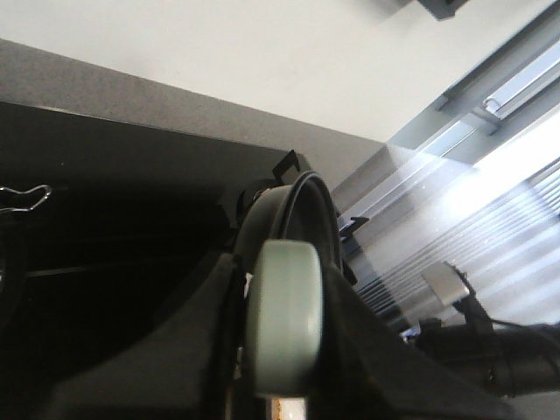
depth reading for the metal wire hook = 38.3 cm
